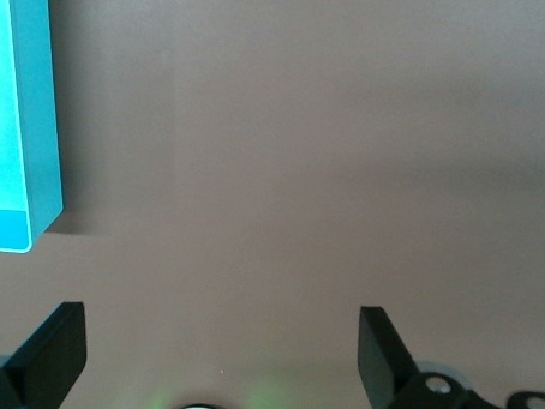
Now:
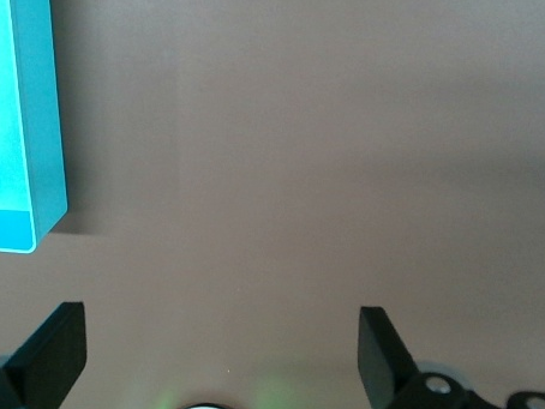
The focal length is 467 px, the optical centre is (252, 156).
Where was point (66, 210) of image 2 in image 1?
[62, 210]
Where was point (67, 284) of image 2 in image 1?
[63, 285]
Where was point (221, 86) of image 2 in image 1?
[218, 88]
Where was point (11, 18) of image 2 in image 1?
[10, 18]
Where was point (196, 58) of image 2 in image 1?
[193, 59]
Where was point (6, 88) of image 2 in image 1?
[3, 87]
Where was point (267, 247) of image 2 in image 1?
[262, 248]
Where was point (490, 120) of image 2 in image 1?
[482, 124]
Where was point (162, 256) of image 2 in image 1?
[157, 256]
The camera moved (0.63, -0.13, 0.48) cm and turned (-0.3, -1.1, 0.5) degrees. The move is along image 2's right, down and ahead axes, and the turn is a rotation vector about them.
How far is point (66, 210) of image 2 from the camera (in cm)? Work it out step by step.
Match in image 1: (62, 210)
Lens distortion: small
Without the rotation = (62, 210) rotated by (0.3, 1.1, -0.5) degrees = (73, 209)
Shift in x = 73 - 66 = 7 px, too small to triangulate
Estimated depth: about 64.4 cm
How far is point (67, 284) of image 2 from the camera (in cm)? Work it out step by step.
Match in image 1: (63, 285)
Lens distortion: small
Without the rotation = (63, 285) rotated by (0.3, 1.1, -0.5) degrees = (75, 283)
Shift in x = 75 - 67 = 8 px, too small to triangulate
Estimated depth: about 67.6 cm
